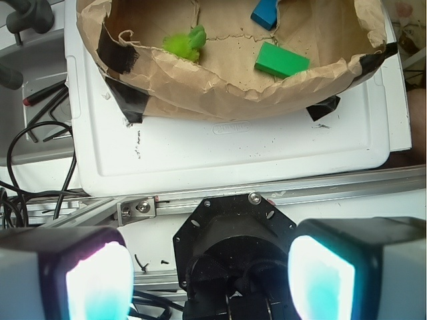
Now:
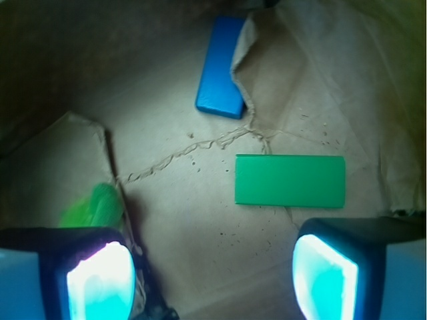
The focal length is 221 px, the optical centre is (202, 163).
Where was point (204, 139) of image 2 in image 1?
[248, 33]
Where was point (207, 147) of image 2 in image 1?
[248, 37]
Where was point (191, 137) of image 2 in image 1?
[242, 29]
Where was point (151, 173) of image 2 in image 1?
[215, 39]
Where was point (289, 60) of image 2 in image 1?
[303, 11]
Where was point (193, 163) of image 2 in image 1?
[238, 43]
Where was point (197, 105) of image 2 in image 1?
[254, 12]
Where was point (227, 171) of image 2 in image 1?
[253, 53]
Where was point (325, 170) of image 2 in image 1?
[299, 63]
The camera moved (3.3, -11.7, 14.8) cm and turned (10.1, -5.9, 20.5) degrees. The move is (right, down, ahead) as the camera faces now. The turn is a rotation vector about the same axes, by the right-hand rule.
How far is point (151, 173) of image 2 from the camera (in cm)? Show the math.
Same point in image 1: (215, 39)
Lens distortion: small
Corrected for the turn = (215, 39) rotated by (-10.1, 5.9, -20.5) degrees = (201, 84)
Parallax in y = 84 - 173 = -89 px
Pixels from centre = 84 - 163 = -79 px
Depth = (focal length * move down - pixels from centre * move ahead) / parallax = (221 * (-11.7) - (-79) * 14.8) / (-89) = (-2585.7 - (-1169.2)) / (-89) = -1416.5 / (-89) = 15.9 cm
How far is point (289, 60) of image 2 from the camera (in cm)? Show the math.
Same point in image 1: (303, 11)
Lens distortion: too large to triangulate
Depth ~ 13.5 cm
